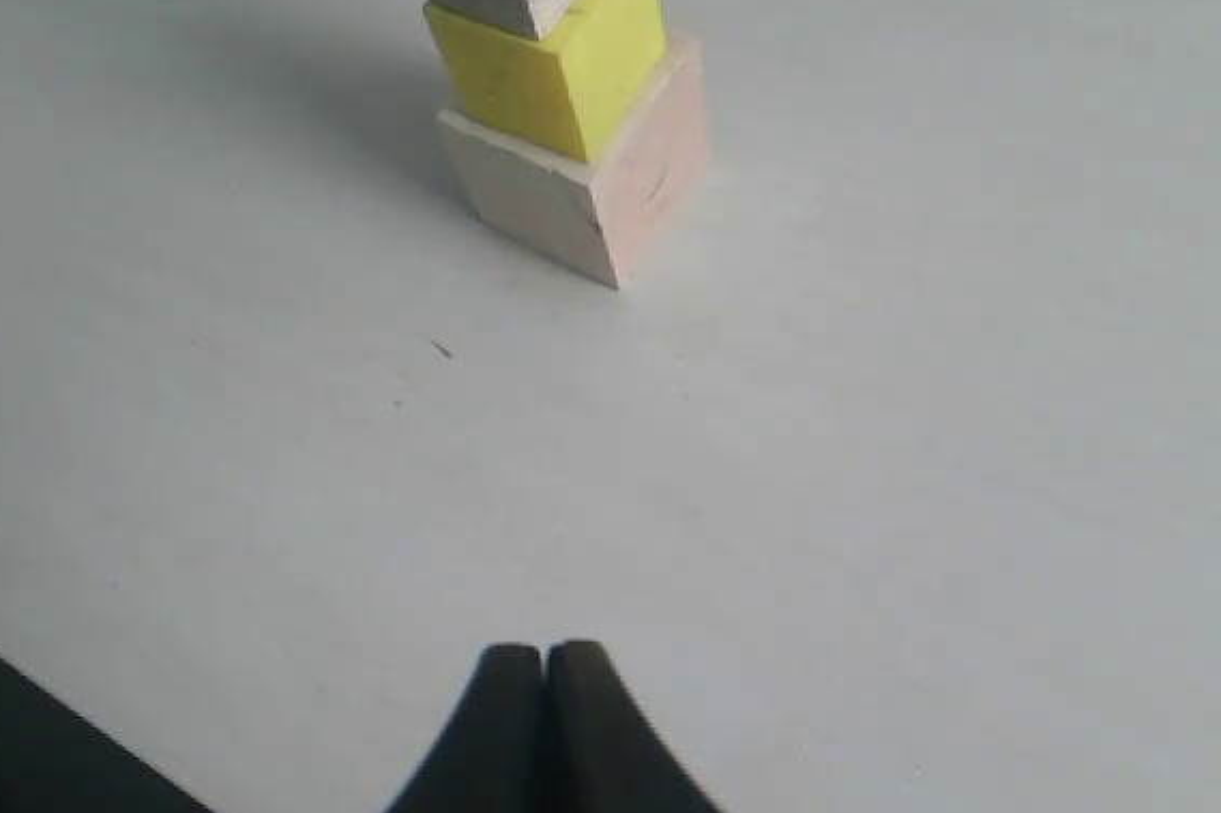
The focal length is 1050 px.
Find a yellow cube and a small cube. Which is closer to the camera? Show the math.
Yellow cube: at (561, 93), depth ≈ 37.7 cm
Small cube: at (593, 217), depth ≈ 42.8 cm
Comparison: 37.7 < 42.8
Answer: yellow cube
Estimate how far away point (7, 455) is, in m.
0.519
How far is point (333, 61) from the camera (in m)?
0.574
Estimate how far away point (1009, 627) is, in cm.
38.2
